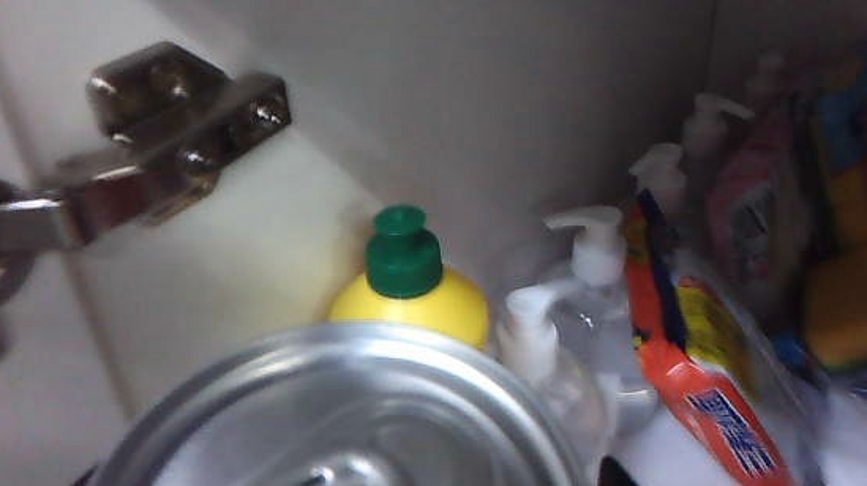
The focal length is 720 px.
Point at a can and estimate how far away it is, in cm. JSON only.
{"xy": [359, 448], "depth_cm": 9.6}
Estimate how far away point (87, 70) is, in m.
0.184
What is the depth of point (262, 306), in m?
0.256
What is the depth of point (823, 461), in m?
0.407
